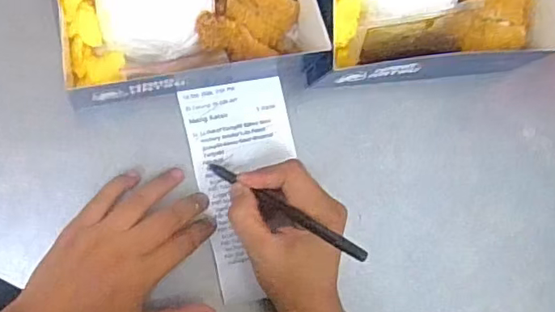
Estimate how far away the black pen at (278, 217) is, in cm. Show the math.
Edges: (215, 163), (362, 263)
True span across the line of sight ≈ 11.8 cm
Span in pixels = √((362 − 215)² + (263 − 163)²) = 178 px
Focal length ≈ 540 px
Depth = focal length × true span ÷ span in pixels = 540 × 11.8 ÷ 178 = 35.8 cm
